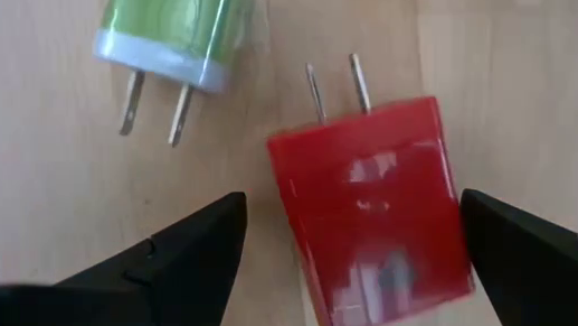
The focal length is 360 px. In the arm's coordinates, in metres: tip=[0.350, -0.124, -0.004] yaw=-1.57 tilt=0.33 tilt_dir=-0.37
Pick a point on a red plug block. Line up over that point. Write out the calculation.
Red plug block: pixel (362, 171)
Spot straight below the gripper: (357, 207)
Gap right in the image: about -0.003 m
Gap up in the image: about 0.013 m
Image right, in the arm's axes = (cos(yaw), sin(yaw)) = (cos(-1.57), sin(-1.57)) = (0.001, -1.000)
Image up, in the arm's axes = (-sin(yaw), cos(yaw)) = (1.000, 0.001)
Move = gap right * image right + gap up * image up = -0.003 * (0.001, -1.000) + 0.013 * (1.000, 0.001) = (0.013, 0.003) m
New position = tip + move = (0.350, -0.124) + (0.013, 0.003) = (0.363, -0.121) m
Length of the move = sqrt(0.013^2 + 0.003^2) = 0.013 m
Lined up before the move (within 0.02 m)? 0.013 < 0.02, so yes
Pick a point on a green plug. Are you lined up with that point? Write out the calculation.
Green plug: pixel (171, 31)
Spot straight below the gripper: (357, 207)
Gap right in the image: about -0.047 m
Gap up in the image: about 0.045 m
Image right, in the arm's axes = (cos(yaw), sin(yaw)) = (cos(-1.57), sin(-1.57)) = (0.001, -1.000)
Image up, in the arm's axes = (-sin(yaw), cos(yaw)) = (1.000, 0.001)
Move = gap right * image right + gap up * image up = -0.047 * (0.001, -1.000) + 0.045 * (1.000, 0.001) = (0.045, 0.047) m
New position = tip + move = (0.350, -0.124) + (0.045, 0.047) = (0.395, -0.077) m
Length of the move = sqrt(0.045^2 + 0.047^2) = 0.065 m
Lined up (within 0.02 m)? 0.065 >= 0.02, so no
